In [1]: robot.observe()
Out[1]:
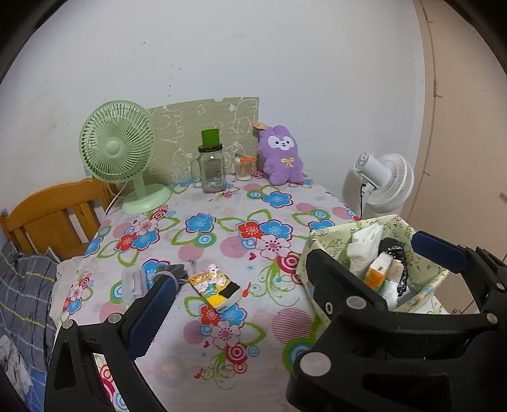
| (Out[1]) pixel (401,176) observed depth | 620 millimeters |
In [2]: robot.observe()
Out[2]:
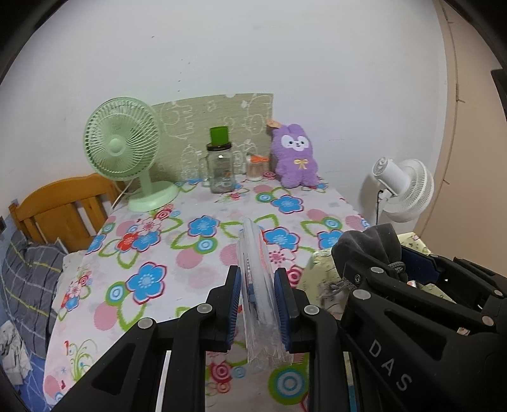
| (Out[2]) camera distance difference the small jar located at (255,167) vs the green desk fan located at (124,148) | 251 millimeters |
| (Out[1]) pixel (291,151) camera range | 608 millimeters |
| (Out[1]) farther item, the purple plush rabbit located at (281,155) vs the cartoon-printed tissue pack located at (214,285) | The purple plush rabbit |
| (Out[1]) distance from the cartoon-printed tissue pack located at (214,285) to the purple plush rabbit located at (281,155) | 467 millimeters |
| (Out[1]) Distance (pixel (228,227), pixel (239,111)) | 424 millimeters |
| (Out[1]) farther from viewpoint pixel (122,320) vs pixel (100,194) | Pixel (100,194) |
